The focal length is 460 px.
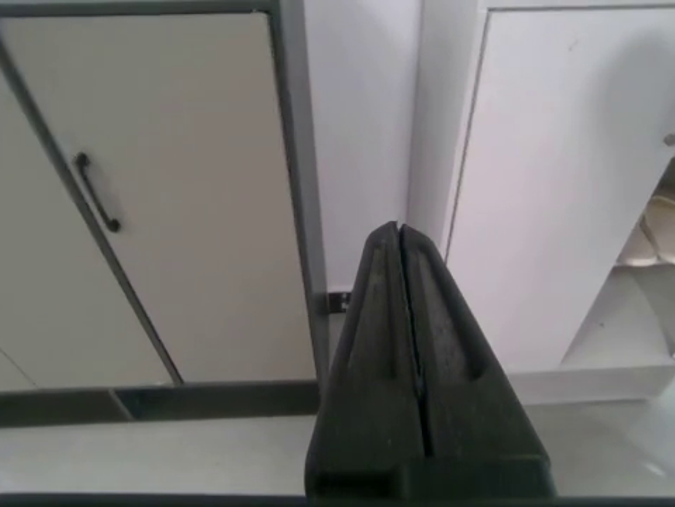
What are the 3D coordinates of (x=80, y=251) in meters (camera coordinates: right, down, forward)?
(-0.334, -0.002, 0.616)

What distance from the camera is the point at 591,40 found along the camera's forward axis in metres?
0.43

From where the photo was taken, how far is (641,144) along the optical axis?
506mm

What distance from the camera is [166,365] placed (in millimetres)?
808

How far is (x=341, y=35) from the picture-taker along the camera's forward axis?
702mm

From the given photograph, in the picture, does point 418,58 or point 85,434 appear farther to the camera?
point 85,434

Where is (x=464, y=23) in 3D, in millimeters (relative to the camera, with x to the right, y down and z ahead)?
(125, -225, 446)

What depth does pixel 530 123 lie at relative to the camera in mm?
487

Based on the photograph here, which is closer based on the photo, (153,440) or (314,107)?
(314,107)

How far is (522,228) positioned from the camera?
592 millimetres

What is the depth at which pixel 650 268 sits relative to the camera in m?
0.92

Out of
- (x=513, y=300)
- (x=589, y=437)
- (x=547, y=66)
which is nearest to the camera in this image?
(x=547, y=66)

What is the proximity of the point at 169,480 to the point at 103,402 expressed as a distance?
20.3 centimetres

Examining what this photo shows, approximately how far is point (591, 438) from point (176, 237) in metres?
0.87

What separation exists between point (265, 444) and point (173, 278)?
0.44 meters

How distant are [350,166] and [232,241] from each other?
0.34 metres

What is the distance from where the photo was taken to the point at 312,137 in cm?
77.8
